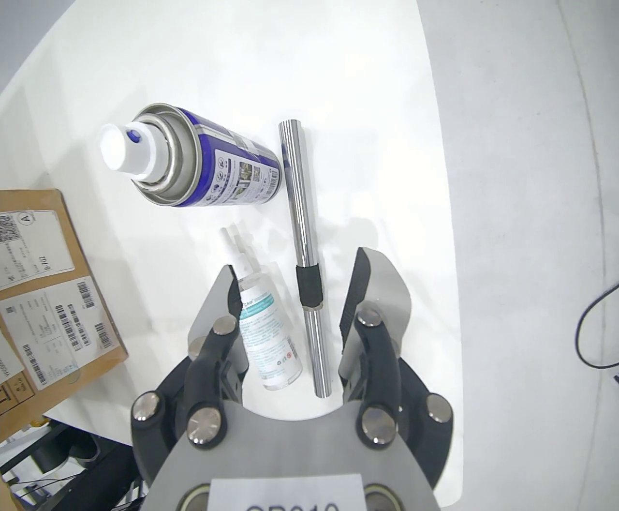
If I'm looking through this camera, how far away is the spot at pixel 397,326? 3.3 in
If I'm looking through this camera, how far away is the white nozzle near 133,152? 3.3 in
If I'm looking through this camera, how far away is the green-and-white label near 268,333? 7.3 in
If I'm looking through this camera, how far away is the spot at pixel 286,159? 6.5 in
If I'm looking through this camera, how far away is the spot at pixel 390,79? 5.7 in
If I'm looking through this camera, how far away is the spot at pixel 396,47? 5.5 in
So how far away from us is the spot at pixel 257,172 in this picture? 5.7 in
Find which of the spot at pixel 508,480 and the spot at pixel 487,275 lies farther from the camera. the spot at pixel 508,480
